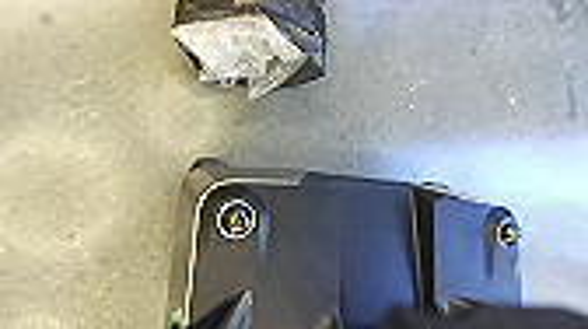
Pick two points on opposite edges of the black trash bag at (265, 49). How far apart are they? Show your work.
Actual size: about 24.4 cm
Opposite edges: (187, 49), (323, 49)
Size in the image = 323 - 187 = 136 px
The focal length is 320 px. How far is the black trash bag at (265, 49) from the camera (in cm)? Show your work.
Distance = focal length * actual size / size in the image = 320 * 24.4 / 136 = 57.4 cm
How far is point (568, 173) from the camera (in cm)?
121.1
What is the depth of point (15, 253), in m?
0.629
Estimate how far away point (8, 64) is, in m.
0.612
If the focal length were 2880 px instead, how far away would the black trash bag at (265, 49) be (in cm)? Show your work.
Distance = focal length * actual size / size in the image = 2880 * 24.4 / 136 = 516.7 cm
